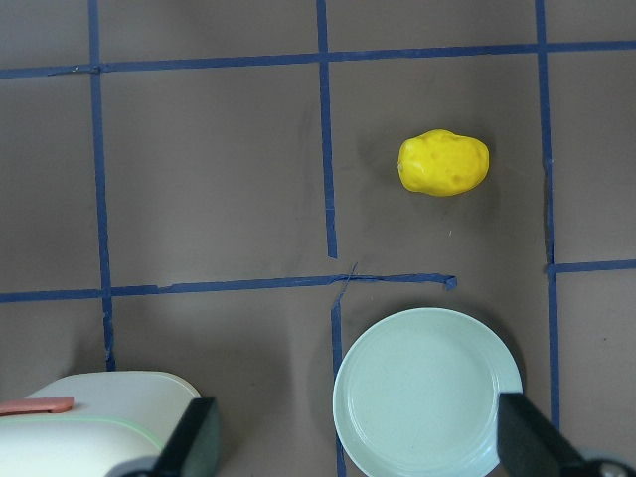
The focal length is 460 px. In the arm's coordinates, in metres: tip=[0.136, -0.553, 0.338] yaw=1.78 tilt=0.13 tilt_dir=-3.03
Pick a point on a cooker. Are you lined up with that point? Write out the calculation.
Cooker: pixel (100, 407)
Spot straight below the gripper: (329, 302)
Error right in the image ≈ -0.185 m
Error up in the image ≈ -0.066 m
Image right, in the arm's axes = (cos(yaw), sin(yaw)) = (cos(1.78), sin(1.78)) = (-0.208, 0.978)
Image up, in the arm's axes = (-sin(yaw), cos(yaw)) = (-0.978, -0.208)
Move = error right · image right + error up · image up = -0.185 · (-0.208, 0.978) + (-0.066) · (-0.978, -0.208) = (0.103, -0.167) m
Goal = tip + move = (0.136, -0.553) + (0.103, -0.167) = (0.239, -0.720) m
Distance to move = √(0.103² + (-0.167)²) = 0.196 m
Lined up (within 0.02 m)? 0.196 ≥ 0.02, so no
